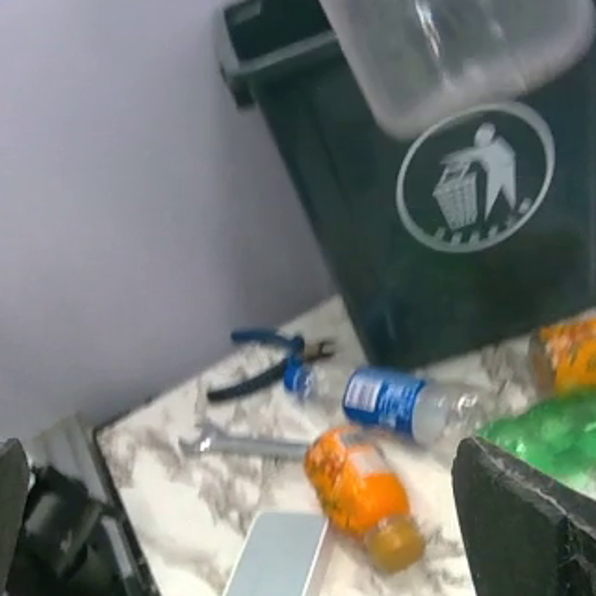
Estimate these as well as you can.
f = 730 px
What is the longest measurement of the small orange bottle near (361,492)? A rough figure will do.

Approx. 121 millimetres

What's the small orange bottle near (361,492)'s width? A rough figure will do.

Approx. 63 millimetres

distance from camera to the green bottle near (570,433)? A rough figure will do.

Approx. 563 millimetres

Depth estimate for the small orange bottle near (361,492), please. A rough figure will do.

Approx. 562 millimetres

